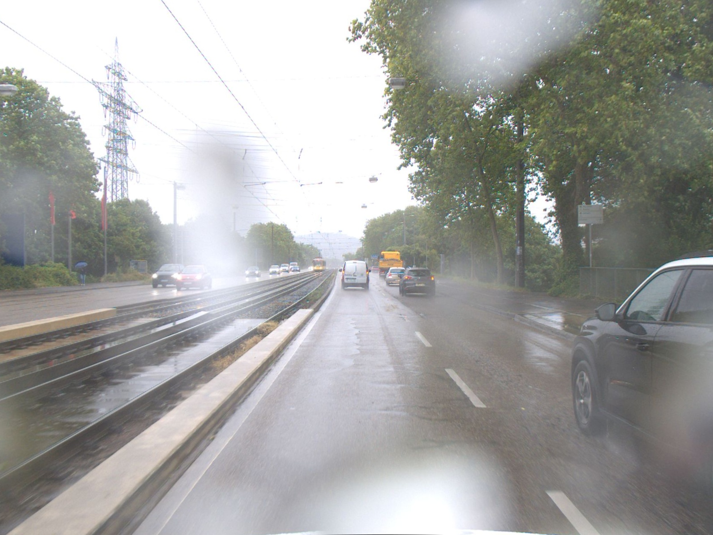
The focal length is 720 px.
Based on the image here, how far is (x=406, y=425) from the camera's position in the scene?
7.03 m

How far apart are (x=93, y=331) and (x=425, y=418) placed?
1399cm

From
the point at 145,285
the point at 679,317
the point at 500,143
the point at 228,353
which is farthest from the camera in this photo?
the point at 145,285

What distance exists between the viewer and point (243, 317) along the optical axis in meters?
22.5

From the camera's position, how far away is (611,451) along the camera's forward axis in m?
6.02

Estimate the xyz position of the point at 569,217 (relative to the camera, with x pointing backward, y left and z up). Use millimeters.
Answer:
(-31564, -9436, 2112)

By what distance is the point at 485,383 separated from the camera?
945 cm

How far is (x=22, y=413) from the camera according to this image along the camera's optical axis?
8.46m

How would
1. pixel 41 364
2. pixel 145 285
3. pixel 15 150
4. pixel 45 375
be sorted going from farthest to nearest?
pixel 145 285 → pixel 15 150 → pixel 41 364 → pixel 45 375

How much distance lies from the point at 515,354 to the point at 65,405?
24.1 feet

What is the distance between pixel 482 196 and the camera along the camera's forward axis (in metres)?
52.4

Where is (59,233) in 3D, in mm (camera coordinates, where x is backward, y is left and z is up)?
(-67389, 27441, 3004)

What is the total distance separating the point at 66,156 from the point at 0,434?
41.2 metres

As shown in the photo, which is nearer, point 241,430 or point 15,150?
point 241,430

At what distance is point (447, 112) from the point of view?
26.0m

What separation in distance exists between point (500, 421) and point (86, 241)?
6685cm

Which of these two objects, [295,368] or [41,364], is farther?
[41,364]

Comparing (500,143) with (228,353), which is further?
(500,143)

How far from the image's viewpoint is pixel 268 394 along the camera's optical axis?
8.78 m

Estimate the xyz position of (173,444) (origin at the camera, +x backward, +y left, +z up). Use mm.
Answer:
(-5633, 1420, -1309)

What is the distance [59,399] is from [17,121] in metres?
41.2

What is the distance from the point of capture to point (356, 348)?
44.9ft

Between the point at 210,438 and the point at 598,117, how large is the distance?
2012 centimetres
